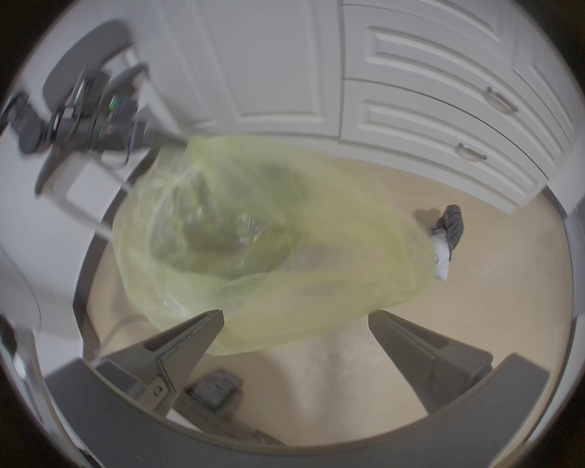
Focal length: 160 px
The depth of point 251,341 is 303 millimeters.
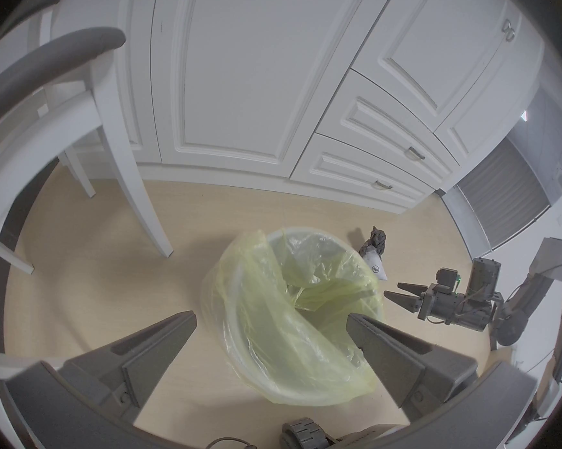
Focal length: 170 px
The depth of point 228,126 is 367 millimeters.
